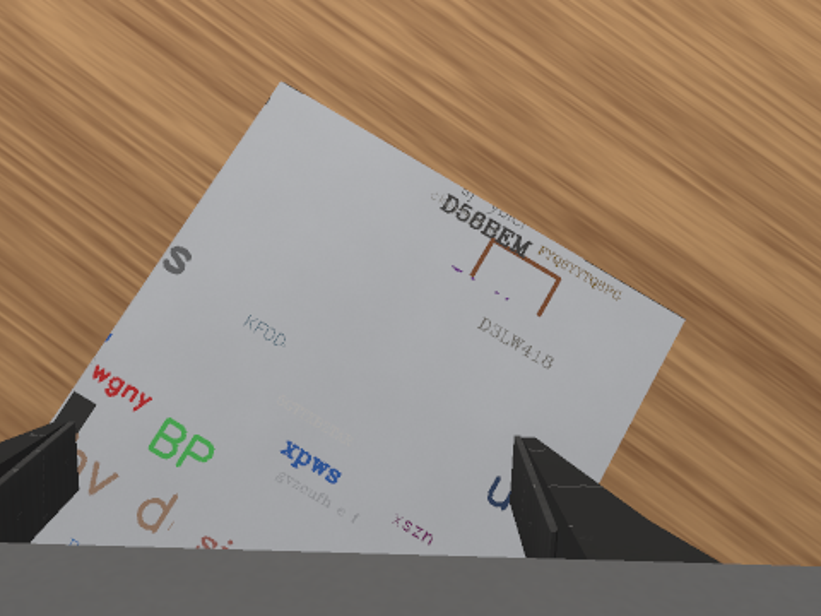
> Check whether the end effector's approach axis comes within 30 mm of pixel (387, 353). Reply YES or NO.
YES
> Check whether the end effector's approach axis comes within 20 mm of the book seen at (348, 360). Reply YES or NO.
YES
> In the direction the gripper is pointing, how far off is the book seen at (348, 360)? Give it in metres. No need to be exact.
0.09 m
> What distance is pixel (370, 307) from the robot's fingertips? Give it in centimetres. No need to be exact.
9 cm
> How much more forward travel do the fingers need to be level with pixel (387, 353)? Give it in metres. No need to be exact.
0.09 m
